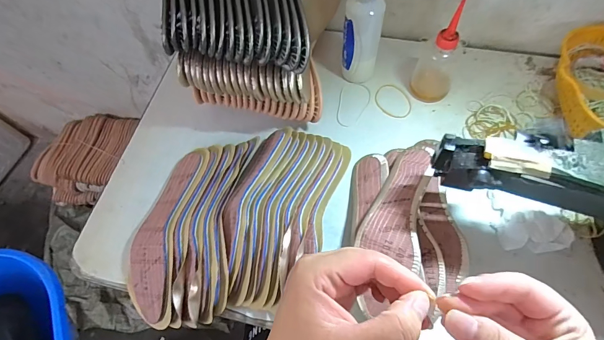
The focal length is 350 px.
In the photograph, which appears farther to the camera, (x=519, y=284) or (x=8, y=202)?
(x=8, y=202)

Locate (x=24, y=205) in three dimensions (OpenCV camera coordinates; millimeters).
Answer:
(-1114, 144, 1395)

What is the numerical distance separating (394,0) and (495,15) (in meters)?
0.163

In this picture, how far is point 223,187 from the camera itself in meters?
0.472

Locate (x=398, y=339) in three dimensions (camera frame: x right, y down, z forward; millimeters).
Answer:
(51, 89, 183)

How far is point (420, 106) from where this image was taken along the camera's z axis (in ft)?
1.859

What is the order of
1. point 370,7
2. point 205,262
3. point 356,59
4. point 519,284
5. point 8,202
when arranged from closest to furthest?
point 519,284
point 205,262
point 370,7
point 356,59
point 8,202

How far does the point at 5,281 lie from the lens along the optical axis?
55.5 centimetres

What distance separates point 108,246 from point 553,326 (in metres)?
0.526

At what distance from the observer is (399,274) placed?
20.7 centimetres

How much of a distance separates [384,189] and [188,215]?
26.4cm

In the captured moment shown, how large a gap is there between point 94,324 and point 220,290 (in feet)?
3.372

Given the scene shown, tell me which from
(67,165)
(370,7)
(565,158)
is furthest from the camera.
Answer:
(67,165)

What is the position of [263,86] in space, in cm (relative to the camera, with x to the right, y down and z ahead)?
(-5.0, -11.0, 45.4)

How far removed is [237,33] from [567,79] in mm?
448

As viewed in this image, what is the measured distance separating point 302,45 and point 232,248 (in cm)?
25.3

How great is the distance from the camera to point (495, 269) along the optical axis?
0.449 meters

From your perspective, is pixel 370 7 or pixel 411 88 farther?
pixel 411 88

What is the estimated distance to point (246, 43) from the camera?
0.388m

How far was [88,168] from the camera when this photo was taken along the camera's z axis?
1.099 m

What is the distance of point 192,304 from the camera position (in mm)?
419

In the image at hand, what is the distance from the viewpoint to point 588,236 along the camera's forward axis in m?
0.454
